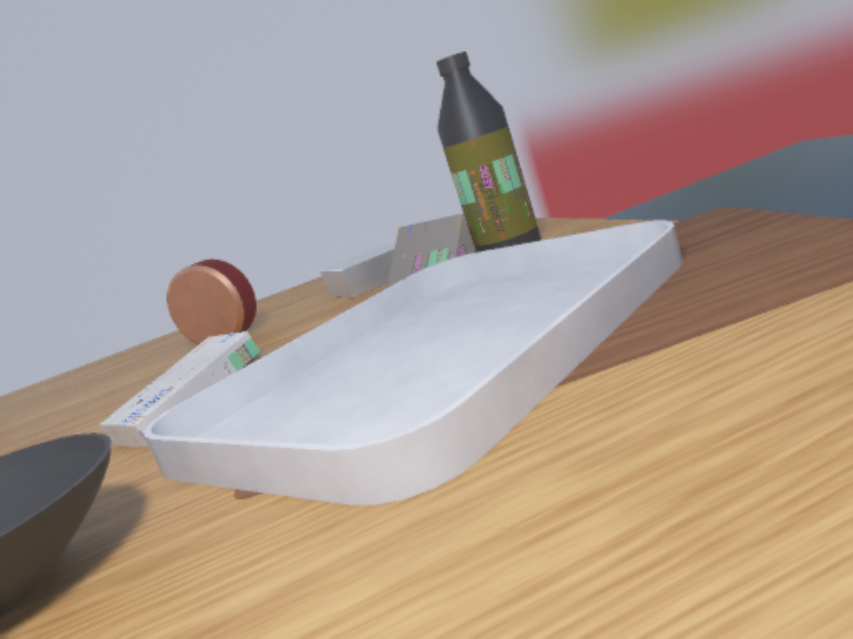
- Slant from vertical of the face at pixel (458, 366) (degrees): 90 deg
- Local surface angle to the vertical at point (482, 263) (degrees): 1 deg
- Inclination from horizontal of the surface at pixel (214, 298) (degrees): 90 deg
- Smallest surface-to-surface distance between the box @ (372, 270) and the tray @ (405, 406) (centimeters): 14 cm
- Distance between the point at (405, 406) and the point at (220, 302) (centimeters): 38 cm
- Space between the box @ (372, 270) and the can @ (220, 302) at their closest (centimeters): 8 cm
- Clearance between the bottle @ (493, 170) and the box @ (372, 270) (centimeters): 7 cm
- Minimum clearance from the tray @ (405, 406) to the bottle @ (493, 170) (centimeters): 8 cm
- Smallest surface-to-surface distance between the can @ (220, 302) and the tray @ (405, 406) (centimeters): 19 cm
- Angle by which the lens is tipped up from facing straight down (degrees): 76 deg
